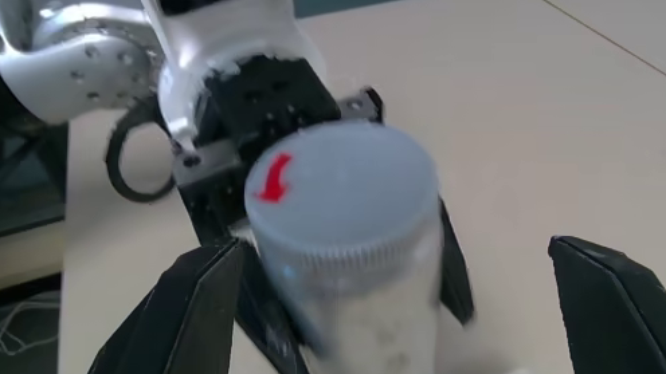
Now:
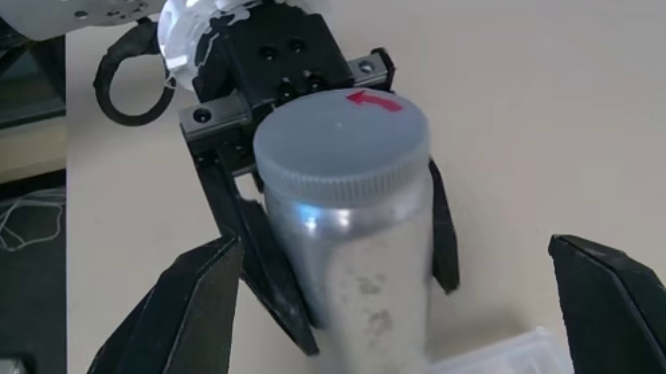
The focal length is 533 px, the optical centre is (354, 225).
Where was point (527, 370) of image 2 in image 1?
out of view
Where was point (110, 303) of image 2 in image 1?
out of view
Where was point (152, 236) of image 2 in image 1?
hidden
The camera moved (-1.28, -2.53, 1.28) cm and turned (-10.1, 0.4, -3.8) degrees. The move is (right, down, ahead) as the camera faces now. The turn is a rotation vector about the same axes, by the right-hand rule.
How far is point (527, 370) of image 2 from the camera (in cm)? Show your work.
Same point in image 1: out of view, so can't triangulate
Depth by eye ~ 29.3 cm
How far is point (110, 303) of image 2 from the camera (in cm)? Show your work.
Same point in image 1: out of view, so can't triangulate
Depth by eye ~ 32.8 cm
